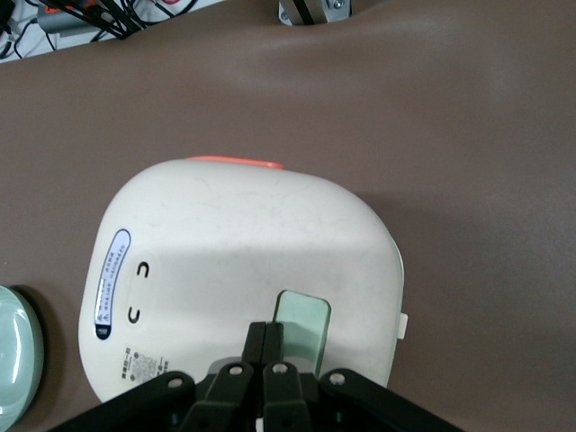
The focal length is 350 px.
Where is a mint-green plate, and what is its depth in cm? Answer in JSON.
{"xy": [21, 333], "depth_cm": 46.6}
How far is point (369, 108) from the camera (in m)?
0.353
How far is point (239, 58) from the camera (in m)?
0.409
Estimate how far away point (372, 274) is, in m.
0.168
